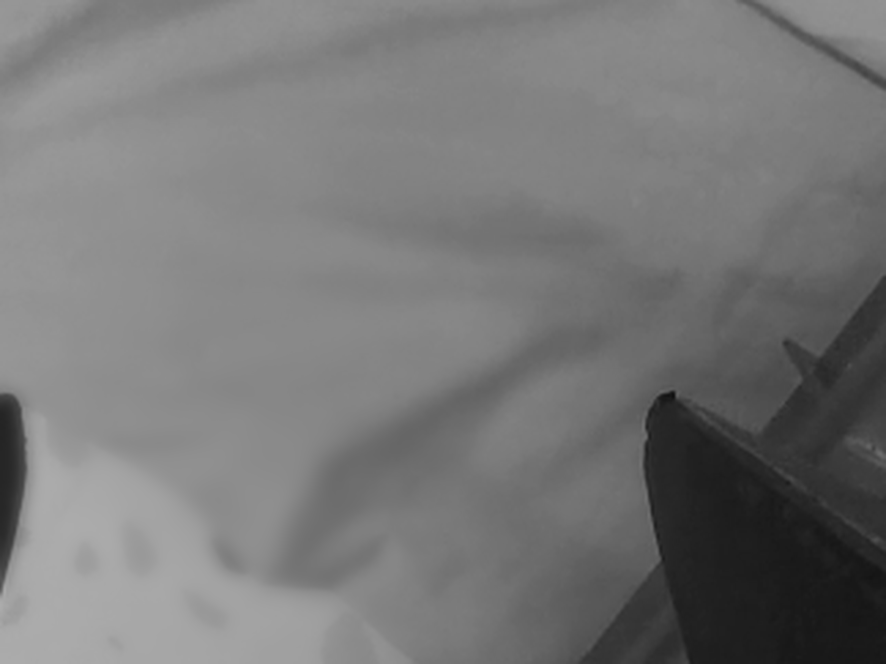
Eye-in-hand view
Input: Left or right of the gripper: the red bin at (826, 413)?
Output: right
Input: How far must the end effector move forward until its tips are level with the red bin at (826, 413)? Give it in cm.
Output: 1.7
